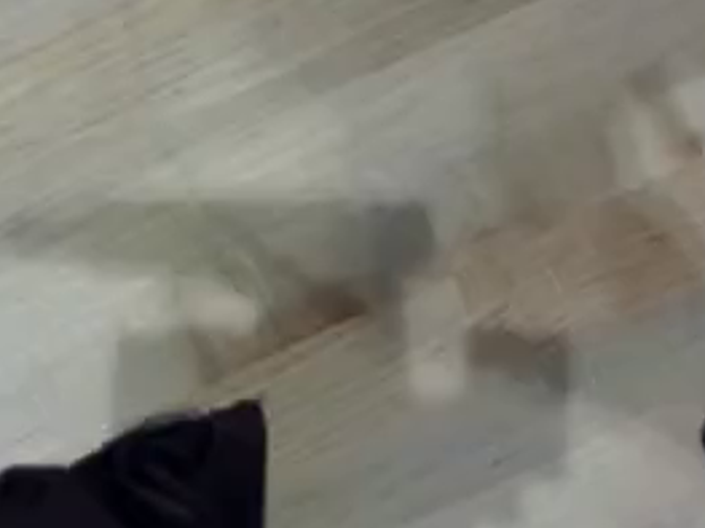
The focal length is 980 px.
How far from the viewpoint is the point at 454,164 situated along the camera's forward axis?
1.405 feet

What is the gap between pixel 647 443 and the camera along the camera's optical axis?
0.43 m

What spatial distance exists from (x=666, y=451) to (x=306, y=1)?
0.813 ft

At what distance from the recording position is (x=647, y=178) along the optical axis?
43.8 cm

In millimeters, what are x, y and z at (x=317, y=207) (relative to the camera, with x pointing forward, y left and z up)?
(419, 15, 24)

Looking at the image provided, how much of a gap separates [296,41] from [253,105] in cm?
3.3

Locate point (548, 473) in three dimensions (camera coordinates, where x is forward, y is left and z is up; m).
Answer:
(0.426, -0.084, -0.091)

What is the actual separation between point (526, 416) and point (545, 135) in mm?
121

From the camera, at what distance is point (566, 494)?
1.399ft

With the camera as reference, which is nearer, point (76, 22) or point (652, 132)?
point (76, 22)

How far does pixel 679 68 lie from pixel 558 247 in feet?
0.31

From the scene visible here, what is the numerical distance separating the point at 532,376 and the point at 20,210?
229 millimetres

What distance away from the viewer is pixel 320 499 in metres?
0.41

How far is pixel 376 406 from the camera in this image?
0.42 meters

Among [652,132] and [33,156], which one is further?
[652,132]

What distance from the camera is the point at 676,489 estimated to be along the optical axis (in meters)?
0.43

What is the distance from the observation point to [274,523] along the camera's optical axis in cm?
40.7

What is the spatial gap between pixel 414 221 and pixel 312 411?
9.2cm

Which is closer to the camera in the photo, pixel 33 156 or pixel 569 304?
pixel 33 156

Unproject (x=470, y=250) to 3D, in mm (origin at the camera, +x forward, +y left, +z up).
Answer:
(427, -50, 5)

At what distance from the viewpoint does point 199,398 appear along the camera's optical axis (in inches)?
16.00
